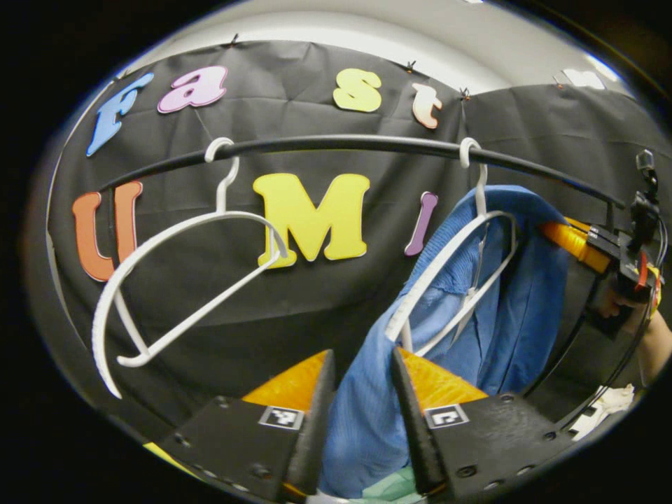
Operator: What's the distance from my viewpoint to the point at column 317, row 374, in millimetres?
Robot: 100
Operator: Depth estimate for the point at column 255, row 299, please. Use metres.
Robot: 0.572
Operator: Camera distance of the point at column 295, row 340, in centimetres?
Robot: 63.2
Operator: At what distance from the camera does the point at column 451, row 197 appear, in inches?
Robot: 31.0
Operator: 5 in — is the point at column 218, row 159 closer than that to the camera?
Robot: Nope.
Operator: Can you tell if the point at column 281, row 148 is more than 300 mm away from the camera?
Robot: Nope.
